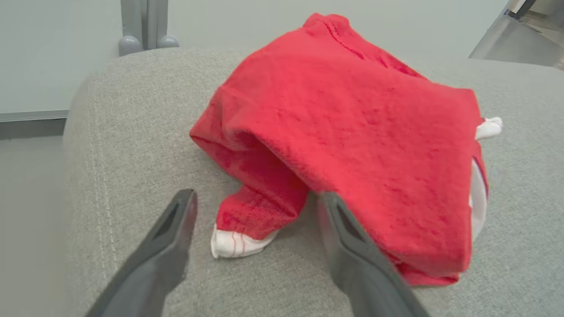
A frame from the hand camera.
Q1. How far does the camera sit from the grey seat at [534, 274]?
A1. It's roughly 213 millimetres from the lens.

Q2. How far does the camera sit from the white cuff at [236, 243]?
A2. It's roughly 168 millimetres from the lens.

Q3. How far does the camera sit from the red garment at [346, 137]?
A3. It's roughly 152 millimetres from the lens.

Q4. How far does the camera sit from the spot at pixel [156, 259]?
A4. It's roughly 77 millimetres from the lens.

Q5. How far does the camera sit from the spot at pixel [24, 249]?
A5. It's roughly 449 millimetres from the lens.

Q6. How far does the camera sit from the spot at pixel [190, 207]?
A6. It's roughly 100 millimetres from the lens.

